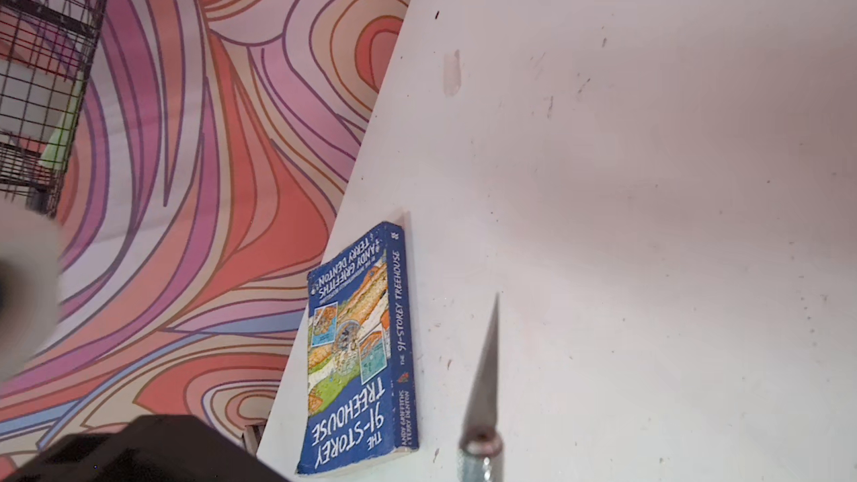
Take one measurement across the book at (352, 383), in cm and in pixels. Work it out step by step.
True size ≈ 19.5 cm
Edge pixels: (343, 251), (358, 462)
Size in pixels = √((358 − 343)² + (462 − 251)²) = 212 px
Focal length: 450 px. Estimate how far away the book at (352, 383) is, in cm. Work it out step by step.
Distance = focal length × true size ÷ size in pixels = 450 × 19.5 ÷ 212 = 41.4 cm
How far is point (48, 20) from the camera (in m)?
0.40
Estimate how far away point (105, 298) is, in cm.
52.6
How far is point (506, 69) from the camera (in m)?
0.39
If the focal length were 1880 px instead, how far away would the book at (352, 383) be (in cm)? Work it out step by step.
Distance = focal length × true size ÷ size in pixels = 1880 × 19.5 ÷ 212 = 172.9 cm
